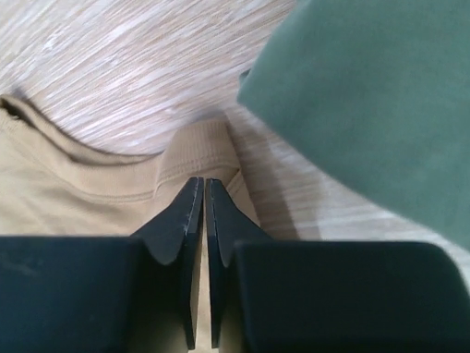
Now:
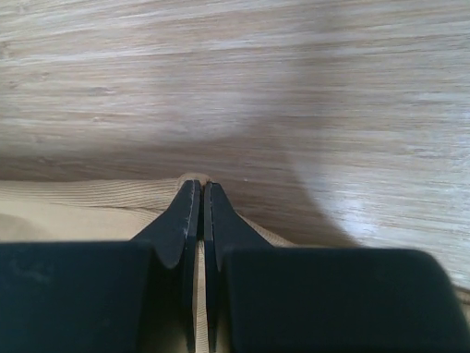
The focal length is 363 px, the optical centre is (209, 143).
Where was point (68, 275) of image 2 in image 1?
on the gripper
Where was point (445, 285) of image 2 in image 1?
on the gripper
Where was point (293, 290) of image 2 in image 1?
on the gripper
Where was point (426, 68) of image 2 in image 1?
out of view
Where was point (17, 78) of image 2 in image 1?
out of view
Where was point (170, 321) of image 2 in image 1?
on the gripper
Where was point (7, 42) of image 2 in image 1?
out of view
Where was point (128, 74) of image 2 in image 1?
out of view
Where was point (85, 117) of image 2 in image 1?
out of view
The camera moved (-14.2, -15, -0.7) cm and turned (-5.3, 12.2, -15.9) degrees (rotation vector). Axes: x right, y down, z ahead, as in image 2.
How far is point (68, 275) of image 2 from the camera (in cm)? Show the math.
Match in image 1: it moves with the camera, so can't triangulate
Depth ≈ 3.3 cm
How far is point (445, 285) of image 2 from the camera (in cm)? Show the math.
Match in image 1: it moves with the camera, so can't triangulate
Depth ≈ 3.3 cm
